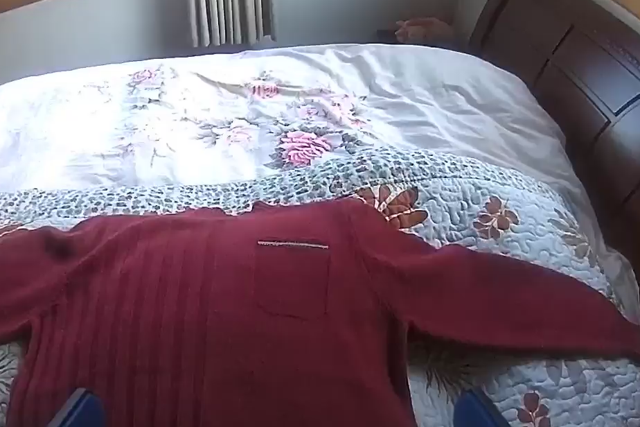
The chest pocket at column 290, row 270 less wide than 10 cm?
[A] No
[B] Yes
[B] Yes
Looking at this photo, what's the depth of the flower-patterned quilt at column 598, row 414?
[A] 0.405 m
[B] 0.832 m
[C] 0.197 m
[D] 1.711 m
[A] 0.405 m
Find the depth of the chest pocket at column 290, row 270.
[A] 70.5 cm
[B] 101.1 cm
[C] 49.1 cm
[C] 49.1 cm
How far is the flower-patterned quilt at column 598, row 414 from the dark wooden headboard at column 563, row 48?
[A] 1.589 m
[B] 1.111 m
[B] 1.111 m
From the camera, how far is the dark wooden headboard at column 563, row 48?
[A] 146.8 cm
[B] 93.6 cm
[B] 93.6 cm
